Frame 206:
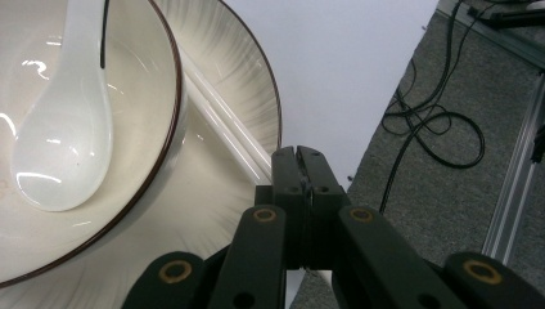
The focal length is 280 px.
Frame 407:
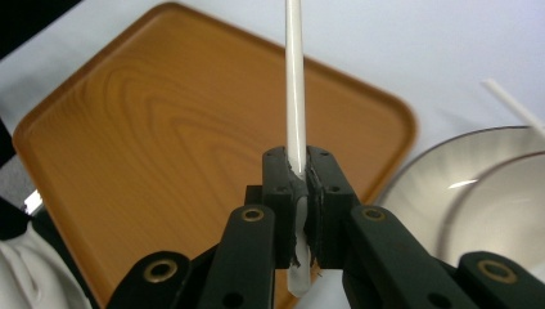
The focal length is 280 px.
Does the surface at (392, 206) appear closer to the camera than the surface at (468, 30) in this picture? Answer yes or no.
Yes.
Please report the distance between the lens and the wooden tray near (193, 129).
0.273 metres.
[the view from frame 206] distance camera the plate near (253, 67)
0.150 metres.
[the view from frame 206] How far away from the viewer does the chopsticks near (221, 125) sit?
0.144 metres.
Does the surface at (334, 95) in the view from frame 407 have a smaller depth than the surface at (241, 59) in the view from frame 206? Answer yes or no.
No.
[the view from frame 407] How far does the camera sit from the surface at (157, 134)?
0.281 metres.
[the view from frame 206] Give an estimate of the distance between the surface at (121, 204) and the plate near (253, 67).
0.093 metres.
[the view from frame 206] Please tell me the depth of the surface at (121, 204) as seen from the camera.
0.125 metres.
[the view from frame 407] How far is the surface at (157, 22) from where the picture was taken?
0.379 metres.
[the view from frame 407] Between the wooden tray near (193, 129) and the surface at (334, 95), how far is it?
0.137 metres.
